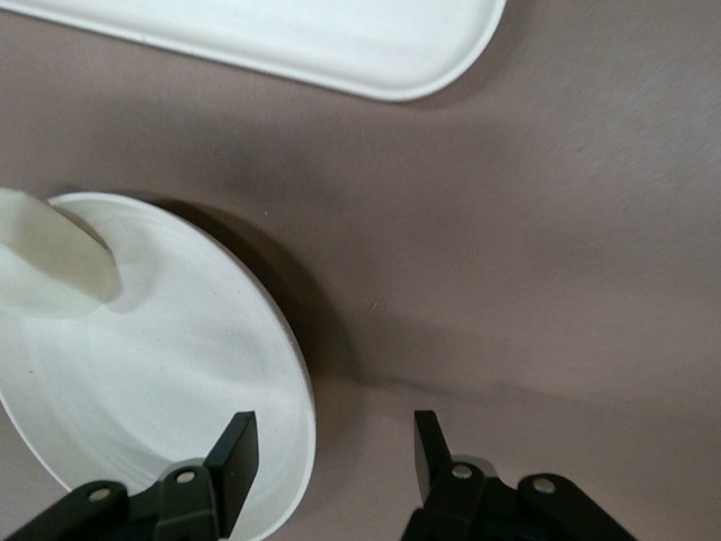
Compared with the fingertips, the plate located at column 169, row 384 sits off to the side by 3.7 in to the left.
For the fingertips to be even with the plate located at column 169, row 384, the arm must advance 2.9 in.
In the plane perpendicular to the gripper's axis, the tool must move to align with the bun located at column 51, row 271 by 4.9 in to the left and 2.2 in up.
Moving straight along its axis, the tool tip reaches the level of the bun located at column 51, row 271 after 1.2 in.
